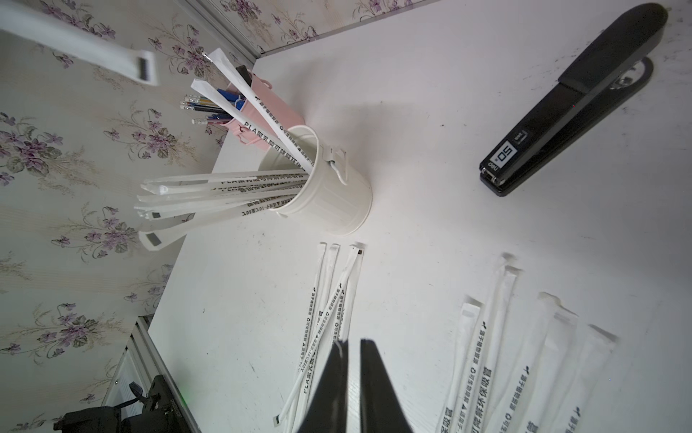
Estimate the distance that separates the point at [565, 304] and the point at [542, 154]. Answer in inches. Round it. Tell me briefly.
Close to 5 in.
distance from camera to the point at [539, 191]? Answer in inches. Round it. Answer in a sentence.
The depth is 9 in.
The point at [93, 327] farther than the point at [565, 304] by? Answer in inches. Round it. Tell me briefly.
Around 15 in deeper.
distance from camera to the point at [542, 154]? Answer in inches. Round it. Tell me briefly.
Somewhere near 9 in.
how far apart the point at [534, 221] and the point at [93, 327]
Answer in inches. Round it. Answer in a sentence.
That's roughly 34 in.
what's the real distance the point at [130, 110] to the point at [539, 191]
Answer in inches. Round it. Tell me briefly.
Around 30 in, point to point.
